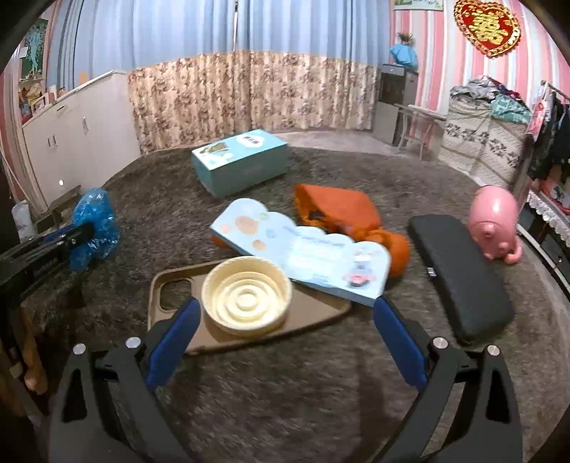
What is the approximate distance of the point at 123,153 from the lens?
133.9 cm

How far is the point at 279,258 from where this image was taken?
0.578 feet

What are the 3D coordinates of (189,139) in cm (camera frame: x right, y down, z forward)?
(-96.3, -94.7, 189.6)

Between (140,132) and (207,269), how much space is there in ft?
7.144

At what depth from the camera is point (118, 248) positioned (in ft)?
0.606

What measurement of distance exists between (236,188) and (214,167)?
0.140 ft

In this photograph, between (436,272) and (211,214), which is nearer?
(436,272)

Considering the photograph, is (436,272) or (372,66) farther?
(372,66)

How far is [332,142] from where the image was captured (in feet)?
6.852

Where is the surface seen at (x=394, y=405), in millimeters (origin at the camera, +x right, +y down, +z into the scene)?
(67, 106, 92)

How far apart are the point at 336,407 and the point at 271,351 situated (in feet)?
0.178

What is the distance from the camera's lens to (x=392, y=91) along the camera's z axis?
1.955 meters

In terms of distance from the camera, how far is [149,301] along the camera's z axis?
0.140m

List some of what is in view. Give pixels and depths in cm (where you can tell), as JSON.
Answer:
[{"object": "light-blue booklet", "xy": [302, 249], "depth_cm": 18.1}, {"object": "teal cardboard box", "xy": [242, 160], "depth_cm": 24.0}, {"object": "pink piggy bank", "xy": [495, 221]}, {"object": "brown phone case", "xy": [314, 309], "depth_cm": 14.8}, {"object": "cream paper bowl", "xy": [245, 295], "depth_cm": 14.9}]

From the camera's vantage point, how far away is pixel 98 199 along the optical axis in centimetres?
16.1

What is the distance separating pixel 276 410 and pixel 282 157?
0.268 meters

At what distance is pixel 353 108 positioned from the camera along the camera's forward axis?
230.8cm

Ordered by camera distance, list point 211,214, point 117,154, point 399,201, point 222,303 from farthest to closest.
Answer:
1. point 117,154
2. point 399,201
3. point 211,214
4. point 222,303
